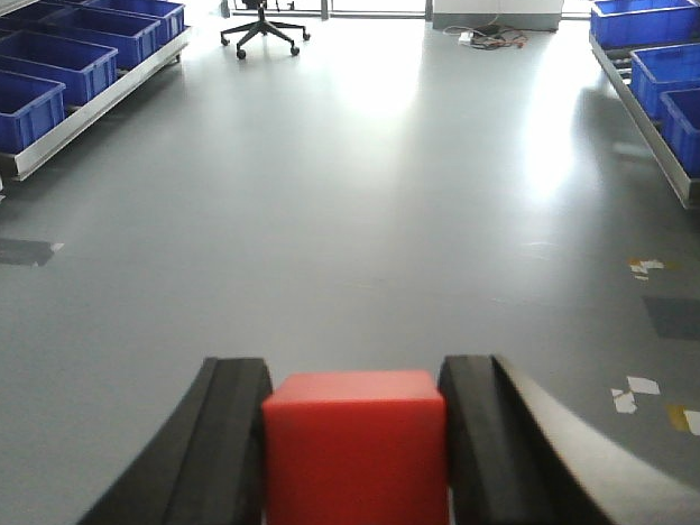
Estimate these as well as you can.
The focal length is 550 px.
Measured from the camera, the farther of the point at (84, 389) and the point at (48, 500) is the point at (84, 389).
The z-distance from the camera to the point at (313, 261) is 1.8m.
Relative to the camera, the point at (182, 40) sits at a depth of 3.3m.
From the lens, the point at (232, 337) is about 1.6m away.
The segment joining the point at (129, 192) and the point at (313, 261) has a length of 0.9m.
